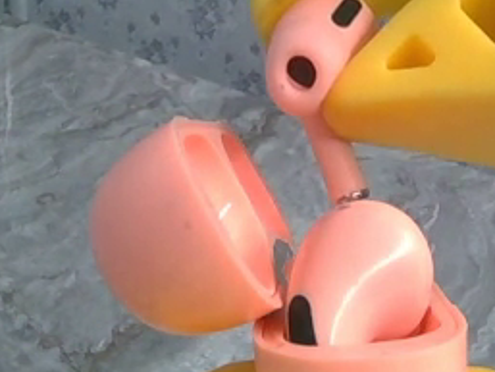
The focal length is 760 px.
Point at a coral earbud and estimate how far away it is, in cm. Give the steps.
Location: (363, 270)
Edges: (290, 277), (432, 268)
Span in the image = sqrt((432 - 290)^2 + (277 - 268)^2) = 142 px
Real span ≈ 1.4 cm
Distance from the camera = focal length * real span / span in the image = 760 * 1.4 / 142 = 7.5 cm
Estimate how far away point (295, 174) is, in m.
0.620
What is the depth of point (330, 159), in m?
0.094
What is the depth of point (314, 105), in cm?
9.3
